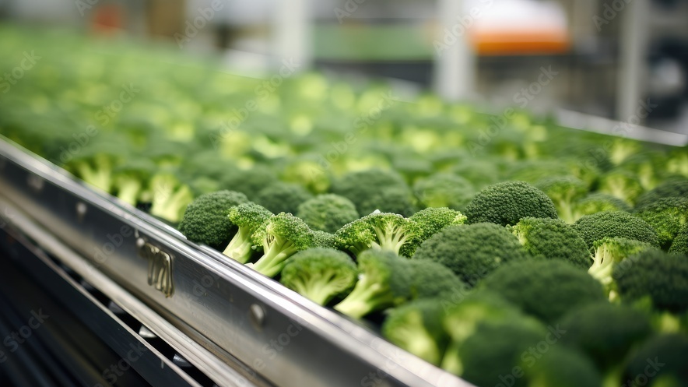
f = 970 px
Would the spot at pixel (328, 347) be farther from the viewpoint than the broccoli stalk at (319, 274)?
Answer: no
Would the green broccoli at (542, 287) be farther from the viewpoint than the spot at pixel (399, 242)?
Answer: no
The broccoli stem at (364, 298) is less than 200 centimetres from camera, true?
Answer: yes
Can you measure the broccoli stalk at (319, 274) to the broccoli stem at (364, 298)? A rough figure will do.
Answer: 5 centimetres
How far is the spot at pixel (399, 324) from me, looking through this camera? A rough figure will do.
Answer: 74 centimetres
